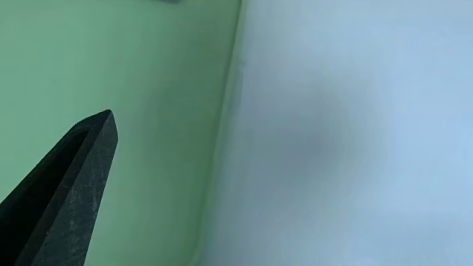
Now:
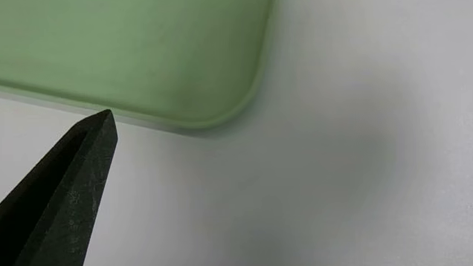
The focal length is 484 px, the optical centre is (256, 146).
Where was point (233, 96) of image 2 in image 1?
[178, 257]
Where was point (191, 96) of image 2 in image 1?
[139, 257]
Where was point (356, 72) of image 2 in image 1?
[287, 234]
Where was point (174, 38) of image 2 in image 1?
[121, 201]
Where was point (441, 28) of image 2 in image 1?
[359, 193]
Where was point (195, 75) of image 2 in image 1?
[142, 237]
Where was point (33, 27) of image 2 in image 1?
out of view
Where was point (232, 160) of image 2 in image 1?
out of view
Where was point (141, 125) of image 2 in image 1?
out of view
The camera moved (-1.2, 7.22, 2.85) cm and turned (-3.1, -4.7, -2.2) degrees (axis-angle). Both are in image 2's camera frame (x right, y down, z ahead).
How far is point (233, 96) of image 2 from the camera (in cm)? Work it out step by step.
Match in image 1: (178, 257)
Lens distortion: small
With the camera's turn undone = (178, 257) rotated by (3.1, 4.7, 2.2) degrees = (215, 227)
Disparity in y = 227 - 96 = 131 px
Pixels from centre = 227 - 146 = 81 px
Depth = (focal length × move down - pixels from centre × move ahead) / disparity = (484 × 7.22 - 81 × 2.85) / 131 = (3494.48 - 230.85) / 131 = 3263.63 / 131 = 24.9 cm
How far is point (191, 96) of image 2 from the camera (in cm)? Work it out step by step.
Match in image 1: (139, 257)
Lens distortion: small
With the camera's turn undone = (139, 257) rotated by (3.1, 4.7, 2.2) degrees = (178, 224)
Disparity in y = 224 - 96 = 128 px
Pixels from centre = 224 - 146 = 78 px
Depth = (focal length × move down - pixels from centre × move ahead) / disparity = (484 × 7.22 - 78 × 2.85) / 128 = (3494.48 - 222.3) / 128 = 3272.18 / 128 = 25.6 cm
